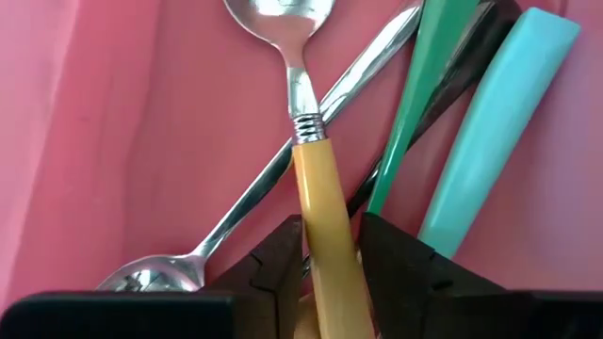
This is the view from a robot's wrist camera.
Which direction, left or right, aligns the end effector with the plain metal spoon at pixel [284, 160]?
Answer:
Left.
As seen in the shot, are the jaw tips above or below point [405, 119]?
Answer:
Below.
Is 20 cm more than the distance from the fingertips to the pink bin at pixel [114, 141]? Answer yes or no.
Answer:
Yes.
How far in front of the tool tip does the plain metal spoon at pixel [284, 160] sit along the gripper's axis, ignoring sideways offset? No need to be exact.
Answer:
1 cm.
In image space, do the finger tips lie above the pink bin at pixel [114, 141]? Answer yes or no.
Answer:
No.
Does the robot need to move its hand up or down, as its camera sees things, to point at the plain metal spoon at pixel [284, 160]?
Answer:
Up.
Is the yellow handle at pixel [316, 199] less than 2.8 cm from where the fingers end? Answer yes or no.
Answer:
Yes.
